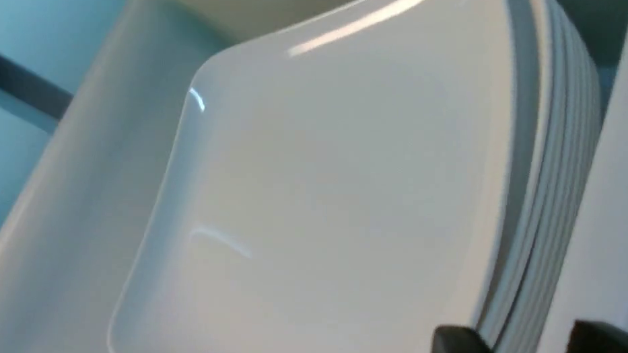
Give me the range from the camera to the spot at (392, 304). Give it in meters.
Estimated at 0.246 m.

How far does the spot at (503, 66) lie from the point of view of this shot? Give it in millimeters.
261 mm or so.

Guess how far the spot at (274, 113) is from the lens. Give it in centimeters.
It's 38.0 cm away.

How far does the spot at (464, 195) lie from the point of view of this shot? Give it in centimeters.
Somewhere near 24.9 cm.

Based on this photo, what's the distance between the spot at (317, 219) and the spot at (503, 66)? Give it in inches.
They're about 4.5 in apart.

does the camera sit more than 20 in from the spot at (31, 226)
no

